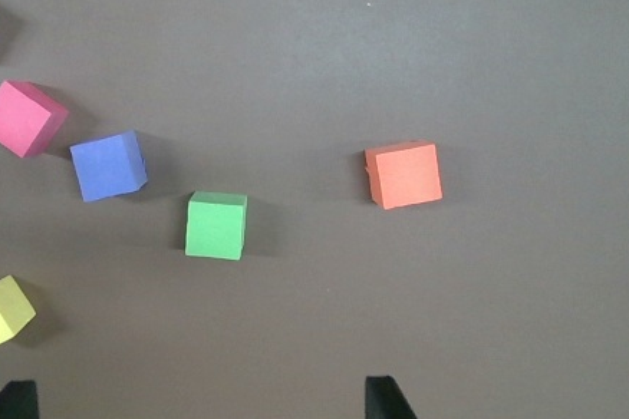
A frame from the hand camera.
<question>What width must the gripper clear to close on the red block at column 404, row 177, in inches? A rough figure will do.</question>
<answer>About 3 inches across.</answer>
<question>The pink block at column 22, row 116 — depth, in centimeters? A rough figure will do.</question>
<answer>Somewhere near 58 centimeters.</answer>
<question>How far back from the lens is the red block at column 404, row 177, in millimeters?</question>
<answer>Approximately 569 millimeters.</answer>
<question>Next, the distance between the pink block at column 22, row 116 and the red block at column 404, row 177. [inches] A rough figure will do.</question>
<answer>Somewhere around 16 inches.</answer>
